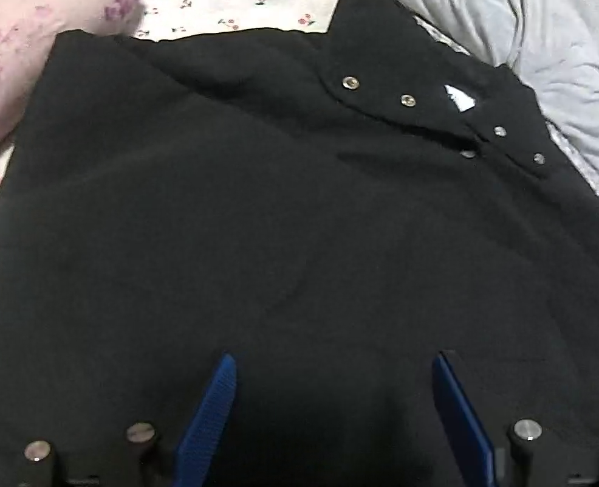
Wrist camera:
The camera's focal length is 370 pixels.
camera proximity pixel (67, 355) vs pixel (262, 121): Pixel (67, 355).
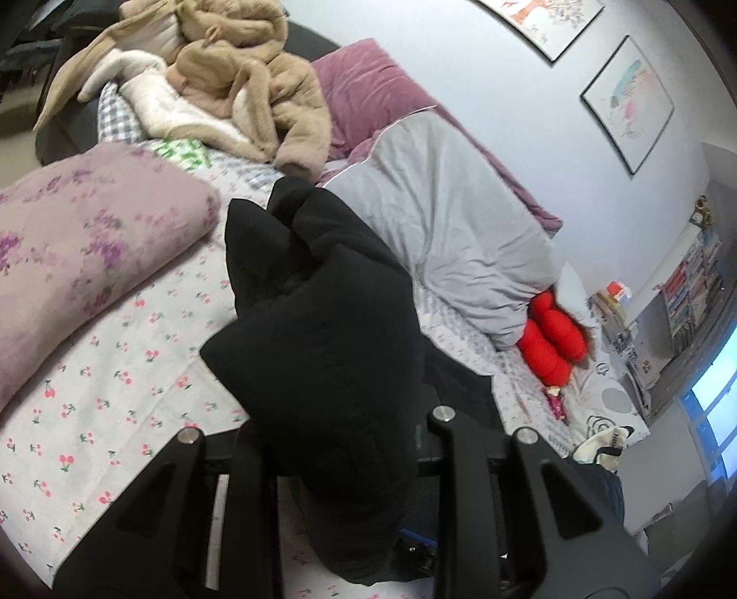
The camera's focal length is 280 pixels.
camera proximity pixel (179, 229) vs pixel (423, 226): Pixel (179, 229).
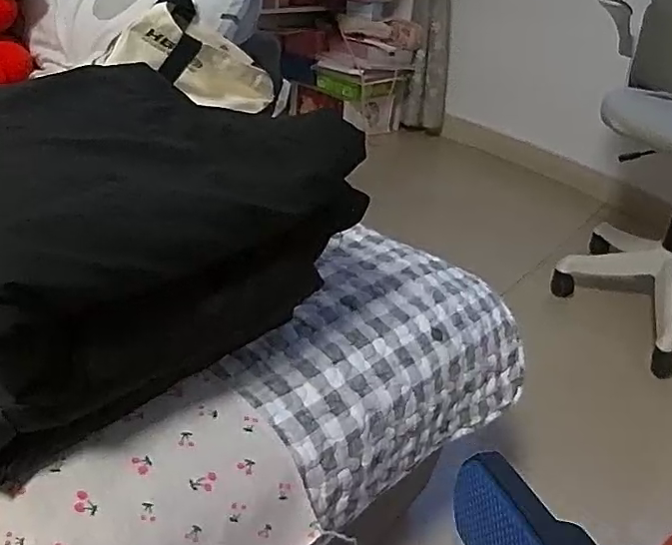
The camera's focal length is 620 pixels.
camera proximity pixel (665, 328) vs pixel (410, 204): Pixel (665, 328).
